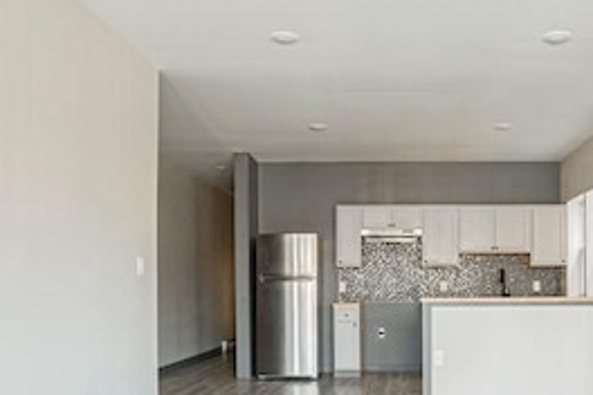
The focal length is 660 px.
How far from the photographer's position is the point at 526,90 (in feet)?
16.6

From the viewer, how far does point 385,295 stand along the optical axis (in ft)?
26.5

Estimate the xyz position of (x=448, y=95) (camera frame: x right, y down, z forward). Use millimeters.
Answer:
(1209, -777, 5233)

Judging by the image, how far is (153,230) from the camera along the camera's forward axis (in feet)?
15.2

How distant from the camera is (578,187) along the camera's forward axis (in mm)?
7039

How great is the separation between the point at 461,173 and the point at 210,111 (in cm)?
347

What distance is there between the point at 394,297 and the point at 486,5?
5.03 meters

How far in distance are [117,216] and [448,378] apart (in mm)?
2770

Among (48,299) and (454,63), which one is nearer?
(48,299)

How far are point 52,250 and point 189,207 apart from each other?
6.26 meters

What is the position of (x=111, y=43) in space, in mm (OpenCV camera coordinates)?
(-1004, -826, 4144)

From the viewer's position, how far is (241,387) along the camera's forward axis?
693 centimetres

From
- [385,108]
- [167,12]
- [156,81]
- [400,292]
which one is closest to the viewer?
[167,12]

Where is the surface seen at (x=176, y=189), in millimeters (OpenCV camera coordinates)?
(-1498, -36, 9094)

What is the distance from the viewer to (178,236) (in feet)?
30.0

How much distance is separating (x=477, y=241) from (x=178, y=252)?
155 inches

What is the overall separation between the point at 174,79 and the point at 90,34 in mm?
1212

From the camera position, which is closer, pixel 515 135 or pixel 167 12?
pixel 167 12

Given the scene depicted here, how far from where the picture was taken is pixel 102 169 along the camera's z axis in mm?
3918

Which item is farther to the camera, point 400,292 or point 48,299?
point 400,292

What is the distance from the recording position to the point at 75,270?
11.5 feet

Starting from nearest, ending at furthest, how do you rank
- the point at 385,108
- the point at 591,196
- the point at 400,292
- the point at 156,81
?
the point at 156,81
the point at 385,108
the point at 591,196
the point at 400,292

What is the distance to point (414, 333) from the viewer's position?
310 inches
